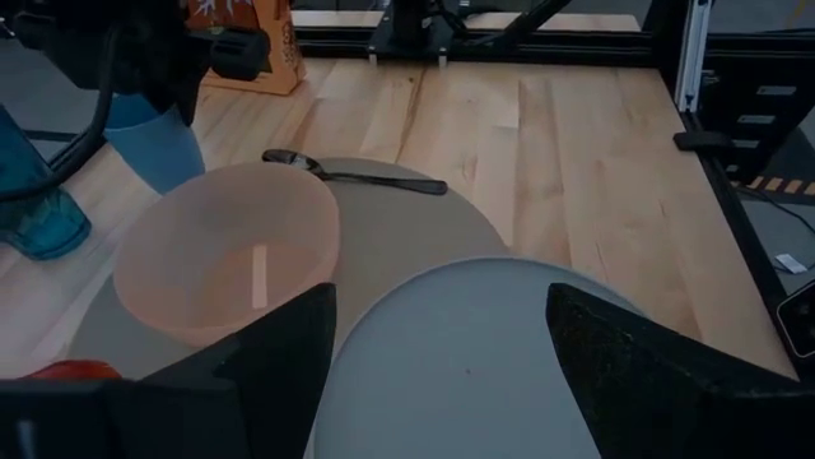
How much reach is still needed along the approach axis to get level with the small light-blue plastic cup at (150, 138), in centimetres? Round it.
roughly 30 cm

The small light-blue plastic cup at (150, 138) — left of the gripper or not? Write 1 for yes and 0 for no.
1

